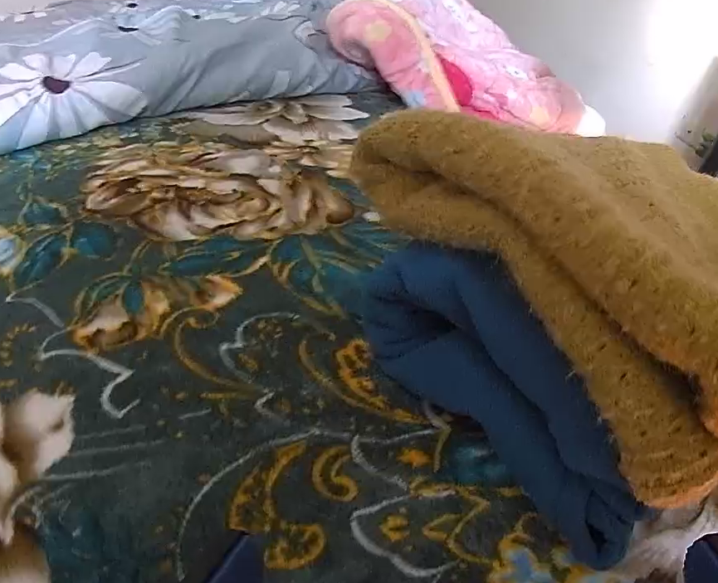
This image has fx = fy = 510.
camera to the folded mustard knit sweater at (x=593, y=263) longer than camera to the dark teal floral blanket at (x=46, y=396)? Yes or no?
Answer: no
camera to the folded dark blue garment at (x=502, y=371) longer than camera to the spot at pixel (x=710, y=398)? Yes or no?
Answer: yes
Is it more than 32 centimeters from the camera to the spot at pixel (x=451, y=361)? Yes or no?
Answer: no
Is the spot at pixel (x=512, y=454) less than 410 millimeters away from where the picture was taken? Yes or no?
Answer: yes
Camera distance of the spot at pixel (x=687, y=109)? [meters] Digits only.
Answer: 1.424
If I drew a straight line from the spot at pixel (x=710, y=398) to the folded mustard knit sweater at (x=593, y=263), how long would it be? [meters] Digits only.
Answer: 0.056
